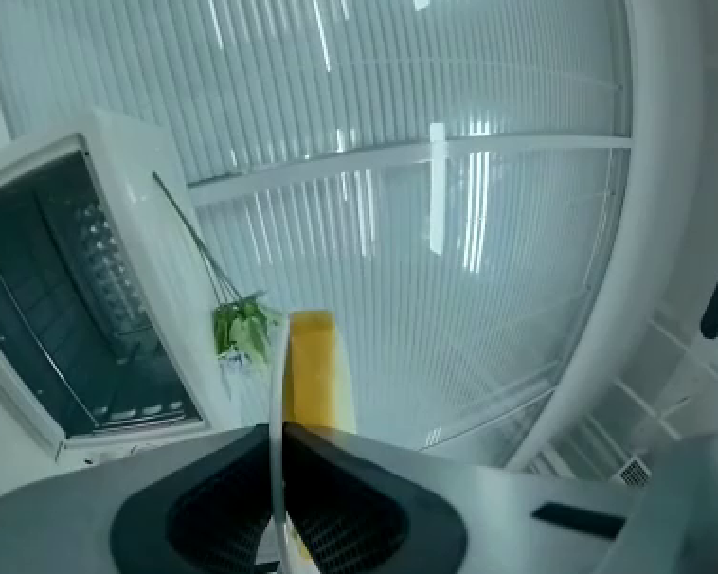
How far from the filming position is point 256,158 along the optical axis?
1.392 ft

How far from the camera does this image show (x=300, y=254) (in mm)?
541

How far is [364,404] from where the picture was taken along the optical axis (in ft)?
2.767

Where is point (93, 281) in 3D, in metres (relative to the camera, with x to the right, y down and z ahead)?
(-0.455, -0.010, 0.358)

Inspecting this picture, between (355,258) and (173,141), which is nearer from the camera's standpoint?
(173,141)

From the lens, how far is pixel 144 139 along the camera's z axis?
219 mm

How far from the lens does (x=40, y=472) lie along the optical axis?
176 mm

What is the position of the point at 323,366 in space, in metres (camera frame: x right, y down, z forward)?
(-0.013, 0.032, 0.111)

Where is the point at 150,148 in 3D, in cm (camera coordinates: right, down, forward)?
(-21.3, -15.5, 23.3)

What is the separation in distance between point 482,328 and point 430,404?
0.316 m

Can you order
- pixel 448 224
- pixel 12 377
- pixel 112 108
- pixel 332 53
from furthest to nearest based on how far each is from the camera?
pixel 448 224 → pixel 332 53 → pixel 112 108 → pixel 12 377

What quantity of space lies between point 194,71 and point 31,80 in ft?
0.926

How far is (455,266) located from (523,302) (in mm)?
362

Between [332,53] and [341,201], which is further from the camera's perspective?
[341,201]

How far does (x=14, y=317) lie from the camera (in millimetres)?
177

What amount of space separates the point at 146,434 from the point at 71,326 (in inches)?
8.72

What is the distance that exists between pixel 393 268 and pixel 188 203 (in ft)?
1.425

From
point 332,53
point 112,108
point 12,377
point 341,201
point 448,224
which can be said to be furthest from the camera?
point 448,224

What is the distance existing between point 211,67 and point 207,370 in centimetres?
44.3

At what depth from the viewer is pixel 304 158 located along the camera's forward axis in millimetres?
457

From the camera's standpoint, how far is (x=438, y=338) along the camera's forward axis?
32.11 inches

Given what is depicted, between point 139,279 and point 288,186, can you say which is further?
point 288,186

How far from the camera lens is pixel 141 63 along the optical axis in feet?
0.916
